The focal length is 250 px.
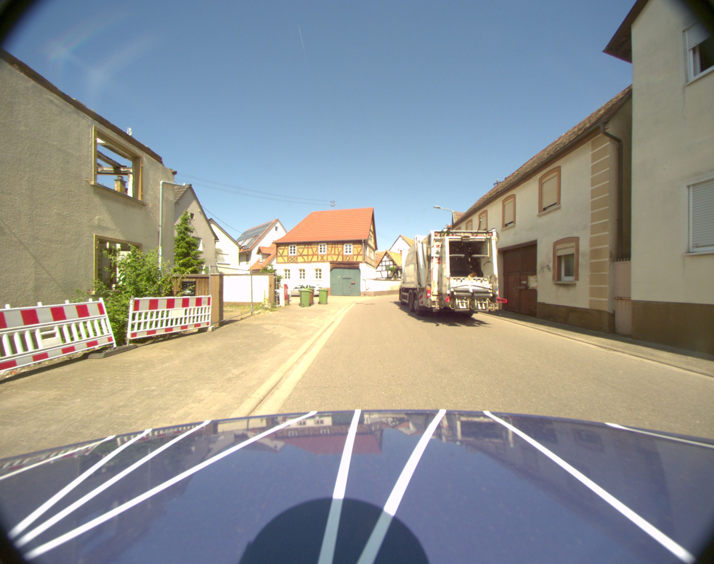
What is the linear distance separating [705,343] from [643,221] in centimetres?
298

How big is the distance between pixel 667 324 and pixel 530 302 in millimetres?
5372

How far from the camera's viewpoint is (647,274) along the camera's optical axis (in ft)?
20.3

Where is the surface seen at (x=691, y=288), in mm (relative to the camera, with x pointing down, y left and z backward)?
(80, -7150, -5376)

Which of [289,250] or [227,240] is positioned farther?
[227,240]

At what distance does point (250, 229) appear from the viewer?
5043cm

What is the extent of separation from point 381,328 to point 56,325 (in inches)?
304

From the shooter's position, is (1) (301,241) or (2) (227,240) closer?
(1) (301,241)

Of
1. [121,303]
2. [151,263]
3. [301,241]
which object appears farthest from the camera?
[301,241]

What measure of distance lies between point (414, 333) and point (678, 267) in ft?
20.2

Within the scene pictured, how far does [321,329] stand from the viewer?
30.1ft

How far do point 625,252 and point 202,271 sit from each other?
2055cm

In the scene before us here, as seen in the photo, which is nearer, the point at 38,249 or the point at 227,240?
the point at 38,249

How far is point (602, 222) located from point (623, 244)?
857 millimetres

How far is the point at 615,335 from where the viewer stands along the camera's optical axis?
714 cm

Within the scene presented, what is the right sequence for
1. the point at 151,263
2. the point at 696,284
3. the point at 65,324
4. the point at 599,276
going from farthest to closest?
the point at 599,276 → the point at 151,263 → the point at 696,284 → the point at 65,324

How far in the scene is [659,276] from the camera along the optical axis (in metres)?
5.94

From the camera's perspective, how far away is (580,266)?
8.20 m

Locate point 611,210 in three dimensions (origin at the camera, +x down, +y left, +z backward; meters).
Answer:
(-2.12, -7.25, -7.19)

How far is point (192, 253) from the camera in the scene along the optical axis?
16065 mm

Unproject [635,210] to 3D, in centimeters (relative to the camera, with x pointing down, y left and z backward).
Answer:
(-189, -709, -641)

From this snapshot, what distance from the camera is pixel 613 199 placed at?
721cm

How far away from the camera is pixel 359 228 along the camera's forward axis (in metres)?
29.0
